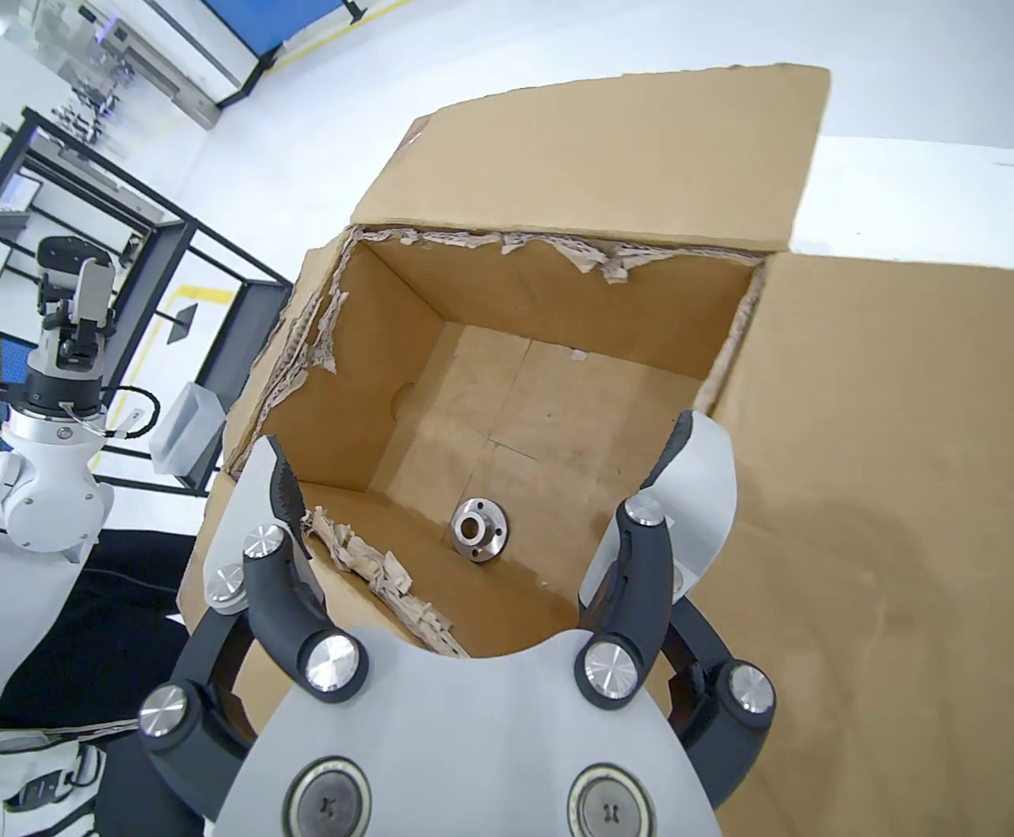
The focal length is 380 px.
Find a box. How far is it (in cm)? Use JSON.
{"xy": [554, 317], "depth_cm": 30.7}
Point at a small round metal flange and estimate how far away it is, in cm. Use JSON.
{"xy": [479, 530], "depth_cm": 33.2}
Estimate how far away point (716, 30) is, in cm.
112.7
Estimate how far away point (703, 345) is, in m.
0.242
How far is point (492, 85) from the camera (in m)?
1.654
